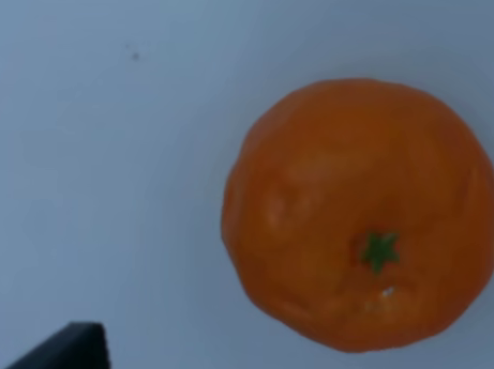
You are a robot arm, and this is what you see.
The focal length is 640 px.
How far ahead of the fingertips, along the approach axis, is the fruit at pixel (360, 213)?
4.7 centimeters
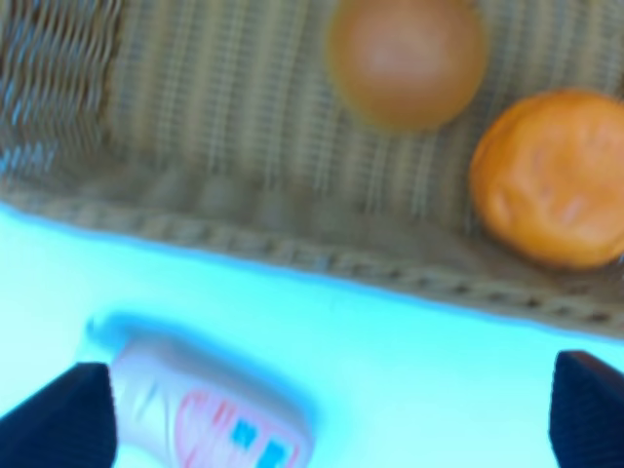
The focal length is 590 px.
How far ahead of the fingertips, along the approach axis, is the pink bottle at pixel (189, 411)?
11.3 centimeters
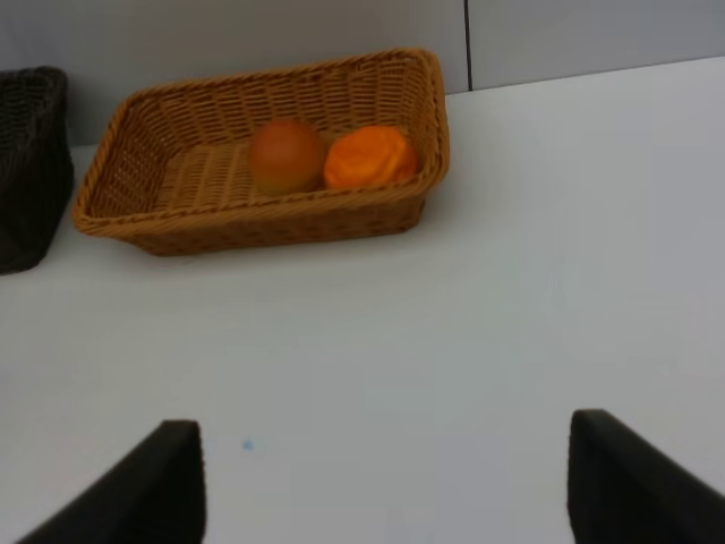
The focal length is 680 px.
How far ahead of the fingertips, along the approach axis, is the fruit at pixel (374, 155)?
41.2 centimeters
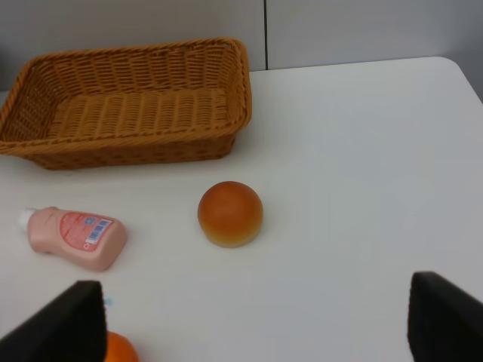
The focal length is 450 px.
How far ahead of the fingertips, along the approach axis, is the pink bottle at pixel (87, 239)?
27.6 centimeters
